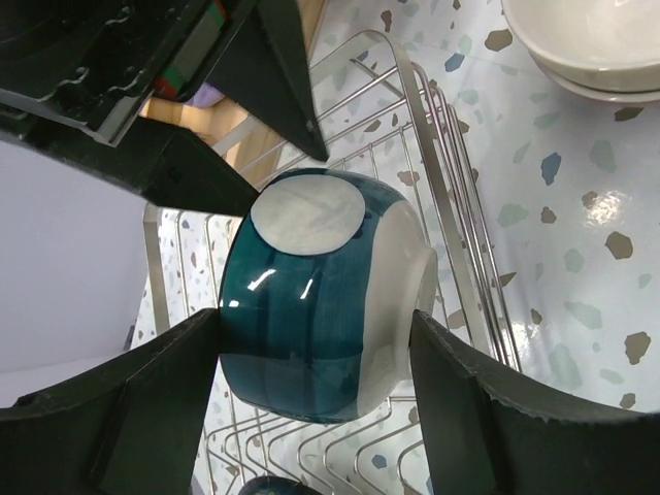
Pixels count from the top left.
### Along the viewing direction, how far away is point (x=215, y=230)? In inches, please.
It's about 20.2 inches away.

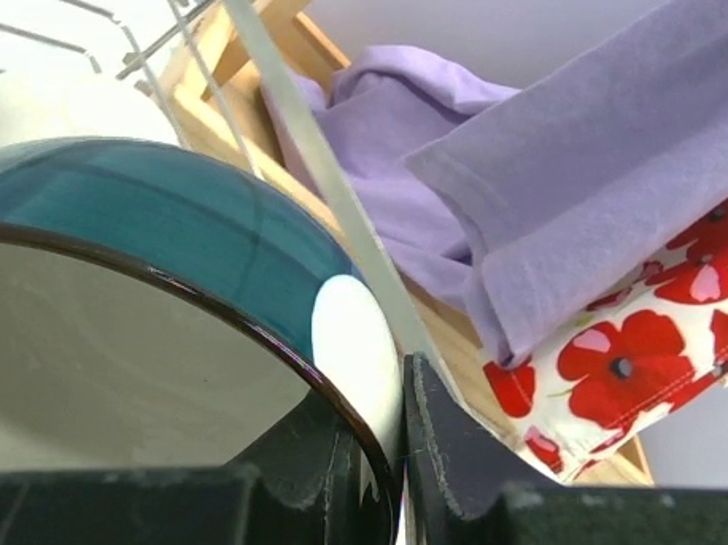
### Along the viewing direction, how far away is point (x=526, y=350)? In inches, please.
It's about 11.8 inches away.

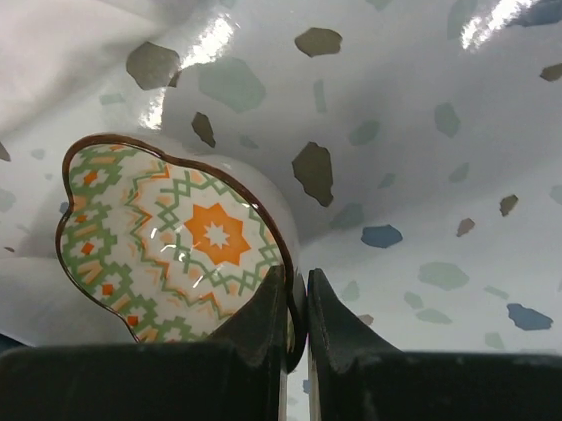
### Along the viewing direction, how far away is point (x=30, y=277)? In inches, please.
It's about 6.7 inches away.

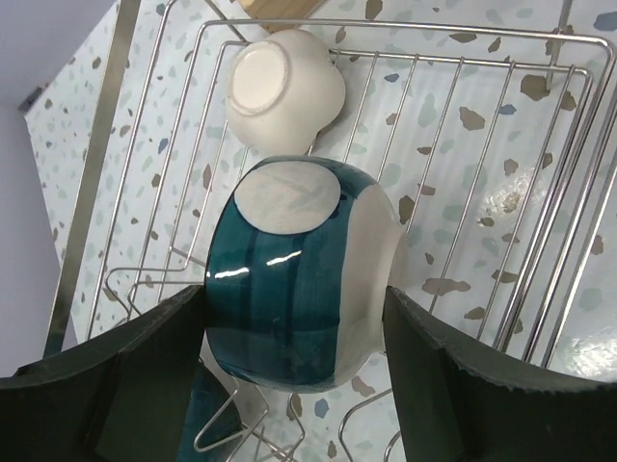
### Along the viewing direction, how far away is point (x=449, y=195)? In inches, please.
It's about 10.1 inches away.

